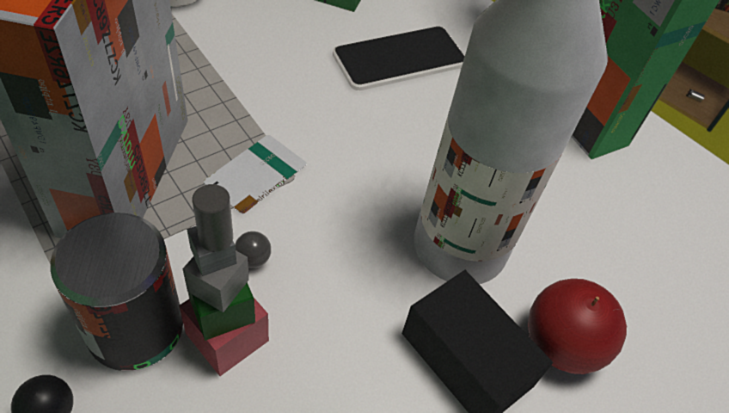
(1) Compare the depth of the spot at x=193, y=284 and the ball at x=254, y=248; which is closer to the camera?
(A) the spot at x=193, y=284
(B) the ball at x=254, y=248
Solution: (A)
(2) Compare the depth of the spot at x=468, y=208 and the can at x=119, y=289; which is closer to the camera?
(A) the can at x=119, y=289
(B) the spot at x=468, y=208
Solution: (A)
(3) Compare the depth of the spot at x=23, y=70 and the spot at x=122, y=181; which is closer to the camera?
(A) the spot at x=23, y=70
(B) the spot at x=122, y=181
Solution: (A)
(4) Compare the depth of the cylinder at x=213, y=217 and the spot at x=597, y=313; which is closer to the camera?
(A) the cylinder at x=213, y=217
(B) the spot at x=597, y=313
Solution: (A)
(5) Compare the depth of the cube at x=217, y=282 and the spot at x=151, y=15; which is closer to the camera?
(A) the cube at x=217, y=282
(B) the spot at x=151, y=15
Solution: (A)
